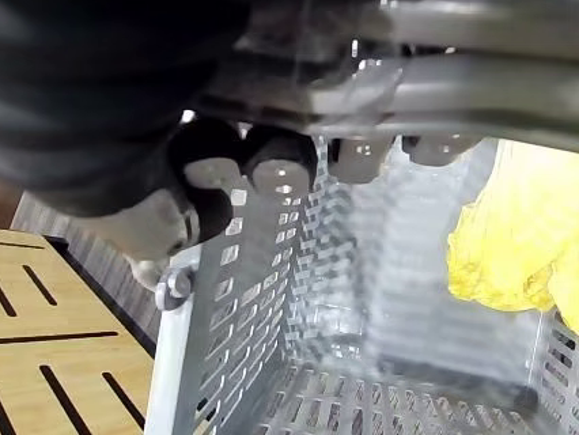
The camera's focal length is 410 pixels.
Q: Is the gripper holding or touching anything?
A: The fingers are at the rim of the grey basket, but it isn't clear whether they are gripping it.
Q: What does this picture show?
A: A dark robotic hand with grey fingertips is above a grey plastic basket with slotted sides, with something bright yellow at the right and a slotted wooden surface at the lower left.
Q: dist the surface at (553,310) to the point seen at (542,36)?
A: approximately 310 mm
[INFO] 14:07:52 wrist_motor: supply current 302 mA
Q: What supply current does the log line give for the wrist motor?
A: The log line gives a supply current of 302 mA.
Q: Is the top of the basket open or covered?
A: The basket is open at the top.
